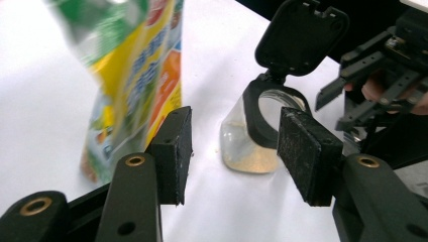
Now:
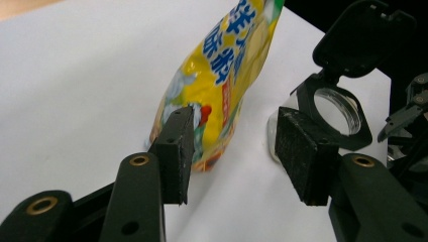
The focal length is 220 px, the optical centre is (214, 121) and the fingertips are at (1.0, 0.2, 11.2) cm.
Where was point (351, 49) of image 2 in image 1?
[293, 48]
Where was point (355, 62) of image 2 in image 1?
[299, 60]
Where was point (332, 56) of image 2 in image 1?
[275, 56]
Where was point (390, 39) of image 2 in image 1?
[327, 36]
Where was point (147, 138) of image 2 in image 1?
[78, 166]
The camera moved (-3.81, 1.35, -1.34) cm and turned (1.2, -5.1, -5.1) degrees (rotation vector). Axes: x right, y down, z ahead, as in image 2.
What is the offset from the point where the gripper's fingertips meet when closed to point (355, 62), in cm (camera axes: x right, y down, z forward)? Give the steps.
Same point in image 1: (299, 60)
Lens distortion: small
With the camera's turn undone = (299, 60) rotated by (-1.2, 5.1, 5.1) degrees = (327, 71)
Parallax in x = 327 − 355 = -28 px
Pixels from centre = 327 − 214 = 113 px
Depth = (focal length × move right − pixels from centre × move ahead) / parallax = (220 × (-3.81) − 113 × (-1.34)) / (-28) = (-838.2 − (-151.42)) / (-28) = -686.78 / (-28) = 24.5 cm
Right of the camera ≈ 16.0 cm
Down from the camera ≈ -6.7 cm
Offset = (right, down, depth) − fingertips = (16.0, -6.7, 24.5) − (1.0, 0.2, 11.2) = (15.0, -6.9, 13.3) cm
Between the fingers? no
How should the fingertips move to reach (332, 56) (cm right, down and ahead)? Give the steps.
Same point in image 1: (275, 56)
Lens distortion: small
With the camera's turn undone = (275, 56) rotated by (-1.2, 5.1, 5.1) degrees = (302, 66)
Parallax in x = 302 − 332 = -30 px
Pixels from centre = 302 − 214 = 88 px
Depth = (focal length × move right − pixels from centre × move ahead) / parallax = (220 × (-3.81) − 88 × (-1.34)) / (-30) = (-838.2 − (-117.92)) / (-30) = -720.28 / (-30) = 24.0 cm
Right of the camera ≈ 13.1 cm
Down from the camera ≈ -7.1 cm
Offset = (right, down, depth) − fingertips = (13.1, -7.1, 24.0) − (1.0, 0.2, 11.2) = (12.1, -7.3, 12.8) cm
Between the fingers? no
